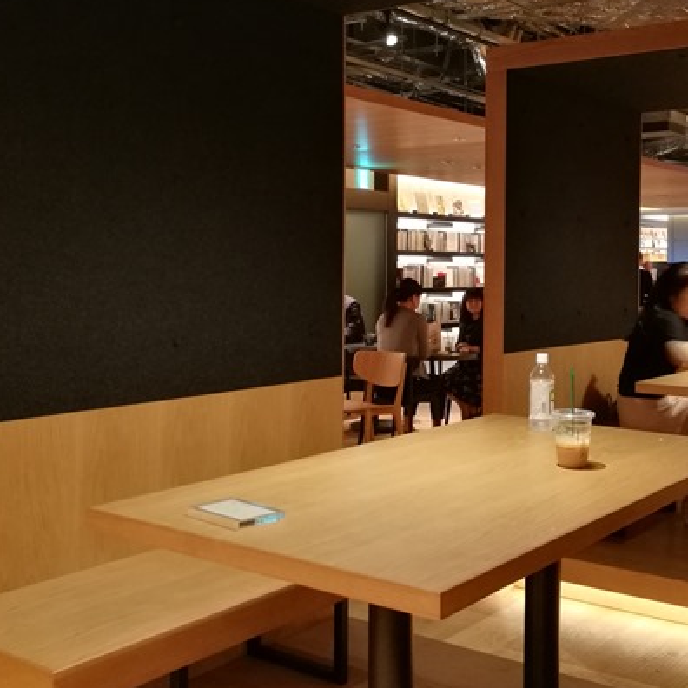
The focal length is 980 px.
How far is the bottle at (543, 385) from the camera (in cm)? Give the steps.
Opposite edges: (541, 352), (541, 428)
Actual size ≈ 21.6 cm
Size in the image = 428 − 352 = 76 px
Depth = focal length × actual size ÷ size in the image = 980 × 21.6 ÷ 76 = 278.5 cm
